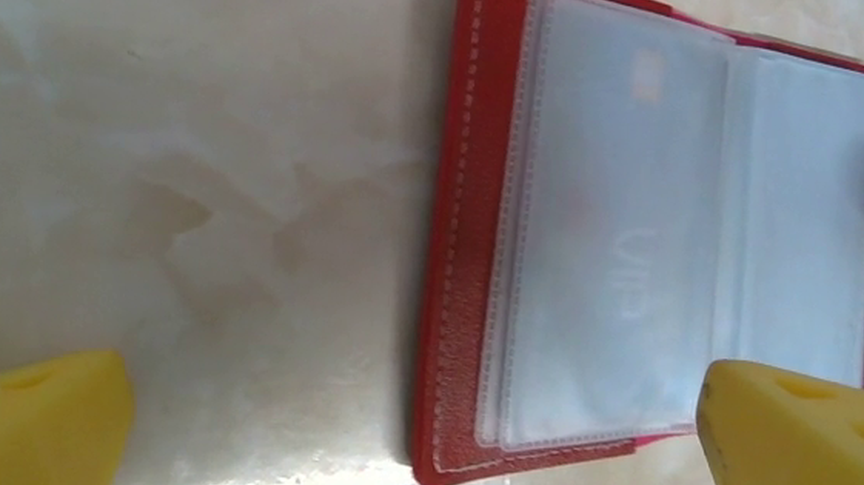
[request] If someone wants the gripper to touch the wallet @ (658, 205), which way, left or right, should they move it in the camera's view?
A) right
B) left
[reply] A
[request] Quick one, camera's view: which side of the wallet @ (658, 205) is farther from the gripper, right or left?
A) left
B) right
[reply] B
